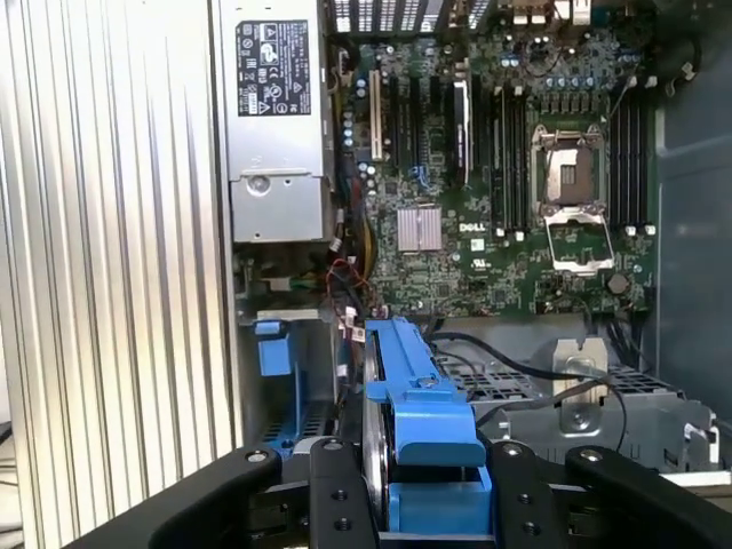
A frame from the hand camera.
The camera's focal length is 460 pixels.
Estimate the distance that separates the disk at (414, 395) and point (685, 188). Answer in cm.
approx 45.1 centimeters
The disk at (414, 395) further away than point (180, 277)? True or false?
false
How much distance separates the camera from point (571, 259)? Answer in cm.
47.2 centimeters.
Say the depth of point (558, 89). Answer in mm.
About 457 millimeters.
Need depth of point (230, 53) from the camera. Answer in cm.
That's 30.9 centimeters.
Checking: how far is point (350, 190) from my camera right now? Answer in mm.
The depth is 406 millimeters.
